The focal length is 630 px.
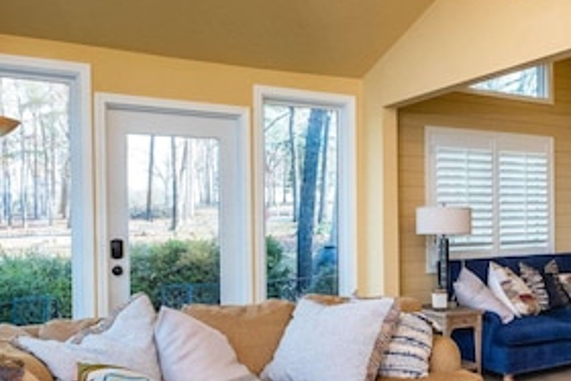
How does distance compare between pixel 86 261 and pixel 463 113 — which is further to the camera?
pixel 463 113

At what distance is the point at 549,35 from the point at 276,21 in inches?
70.1

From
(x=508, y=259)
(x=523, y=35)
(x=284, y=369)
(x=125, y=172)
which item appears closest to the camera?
(x=284, y=369)

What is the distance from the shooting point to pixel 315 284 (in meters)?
4.87

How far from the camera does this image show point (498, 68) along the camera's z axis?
3781mm

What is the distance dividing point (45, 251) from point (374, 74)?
8.54 feet

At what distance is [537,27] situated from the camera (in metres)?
3.49

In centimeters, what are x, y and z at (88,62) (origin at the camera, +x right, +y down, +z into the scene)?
(-118, -78, 428)

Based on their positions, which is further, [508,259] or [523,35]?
[508,259]

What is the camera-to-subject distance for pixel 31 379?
192 centimetres

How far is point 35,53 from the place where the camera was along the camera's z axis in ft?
13.6

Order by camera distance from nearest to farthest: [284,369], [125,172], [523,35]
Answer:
[284,369] → [523,35] → [125,172]

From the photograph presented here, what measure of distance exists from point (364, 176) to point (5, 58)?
2.46 meters

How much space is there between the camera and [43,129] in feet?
13.9

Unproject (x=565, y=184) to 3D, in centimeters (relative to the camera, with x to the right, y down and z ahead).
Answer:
(277, -7, 589)

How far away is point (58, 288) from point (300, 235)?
5.51 ft

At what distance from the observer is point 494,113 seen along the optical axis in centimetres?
559

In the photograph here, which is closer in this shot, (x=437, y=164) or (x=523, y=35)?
(x=523, y=35)

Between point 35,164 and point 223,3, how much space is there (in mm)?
1512

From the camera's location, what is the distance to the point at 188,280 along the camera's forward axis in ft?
14.8

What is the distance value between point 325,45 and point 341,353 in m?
2.59

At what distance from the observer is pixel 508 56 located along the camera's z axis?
3.69 metres

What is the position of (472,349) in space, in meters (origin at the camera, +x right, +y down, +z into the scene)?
(1.47, 1.25, 4.70)
